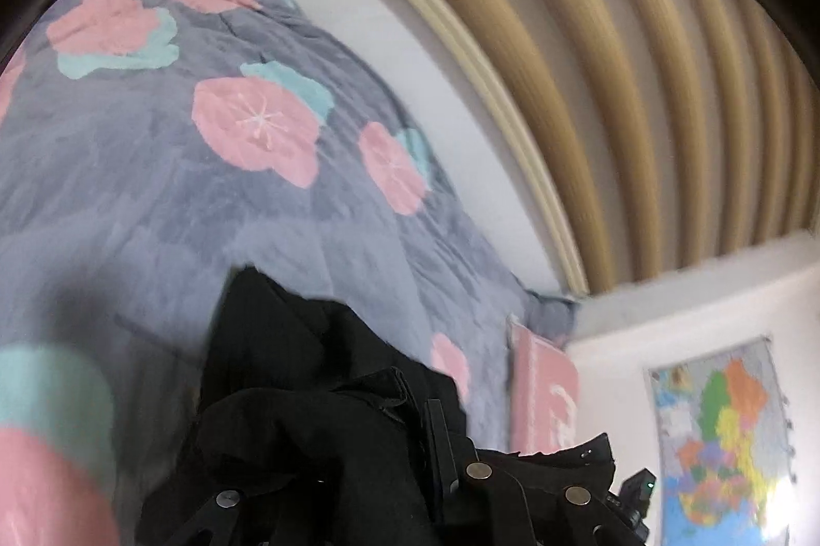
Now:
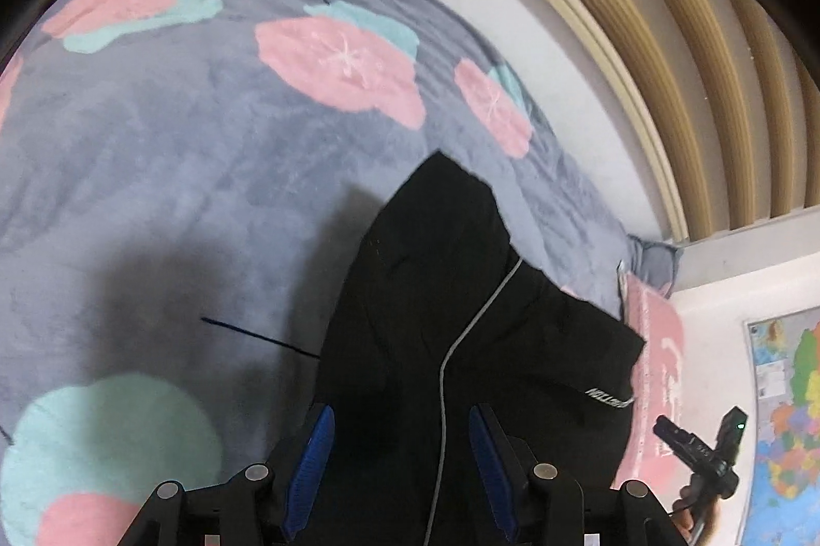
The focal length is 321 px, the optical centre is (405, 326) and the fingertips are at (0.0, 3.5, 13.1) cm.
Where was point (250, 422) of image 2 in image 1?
[137, 398]
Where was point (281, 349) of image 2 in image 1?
[166, 350]
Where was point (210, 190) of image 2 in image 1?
[134, 224]
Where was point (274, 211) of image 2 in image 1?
[174, 247]
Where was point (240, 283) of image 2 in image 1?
[144, 296]
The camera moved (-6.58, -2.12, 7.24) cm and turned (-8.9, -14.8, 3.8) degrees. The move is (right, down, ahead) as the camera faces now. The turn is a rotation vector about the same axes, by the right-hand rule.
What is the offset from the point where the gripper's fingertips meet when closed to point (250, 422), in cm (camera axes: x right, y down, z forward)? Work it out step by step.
In image 1: (137, 398)
Lens distortion: too large to triangulate
Depth ~ 17.5 cm
Right of the camera ~ -9.6 cm
Down from the camera ~ 6.0 cm
Offset = (right, down, depth) - fingertips = (-9.6, 6.0, 17.5) - (0.0, 3.5, 13.1) = (-9.6, 2.5, 4.4) cm
Is that point where the fingertips would close? no
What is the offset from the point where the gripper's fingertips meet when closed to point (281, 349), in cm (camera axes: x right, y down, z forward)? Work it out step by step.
In image 1: (166, 350)
Lens distortion: too large to triangulate
Depth ~ 19.8 cm
Right of the camera ~ -8.1 cm
Down from the camera ~ 1.5 cm
Offset = (right, down, depth) - fingertips = (-8.1, 1.5, 19.8) - (0.0, 3.5, 13.1) = (-8.1, -2.0, 6.7) cm
Is that point where the fingertips would close? no
